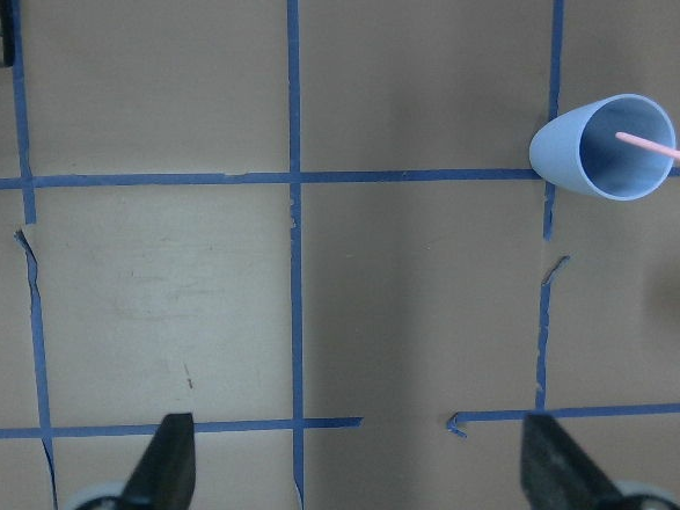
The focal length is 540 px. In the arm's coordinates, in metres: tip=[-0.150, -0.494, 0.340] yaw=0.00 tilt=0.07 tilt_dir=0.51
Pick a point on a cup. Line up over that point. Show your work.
Cup: at (619, 173)
Spot straight below the gripper: (307, 266)
Error right in the image ≈ 0.265 m
Error up in the image ≈ 0.079 m
Image right, in the arm's axes = (cos(yaw), sin(yaw)) = (cos(0.00), sin(0.00)) = (1.000, 0.000)
Image up, in the arm's axes = (-sin(yaw), cos(yaw)) = (0.000, 1.000)
Move = error right × image right + error up × image up = 0.265 × (1.000, 0.000) + 0.079 × (0.000, 1.000) = (0.265, 0.079) m
Goal = tip + move = (-0.150, -0.494) + (0.265, 0.079) = (0.115, -0.415) m
Length of the move = √(0.265² + 0.079²) = 0.277 m
Already lined up (within 0.02 m)? 0.277 ≥ 0.02, so no
